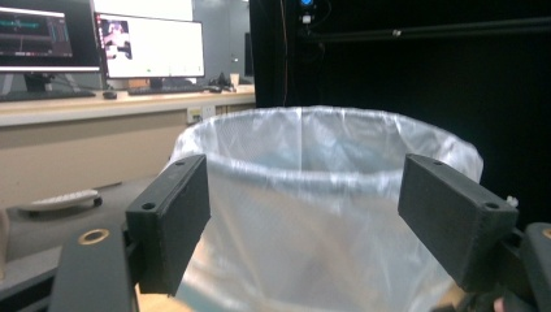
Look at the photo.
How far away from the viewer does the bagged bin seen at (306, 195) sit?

14.4 centimetres

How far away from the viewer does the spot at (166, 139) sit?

157.1 centimetres

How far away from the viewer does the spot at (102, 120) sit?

134.0 centimetres

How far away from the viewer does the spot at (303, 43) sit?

135.7 centimetres

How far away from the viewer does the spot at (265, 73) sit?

137.8 centimetres

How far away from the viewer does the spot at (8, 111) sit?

114.9 centimetres

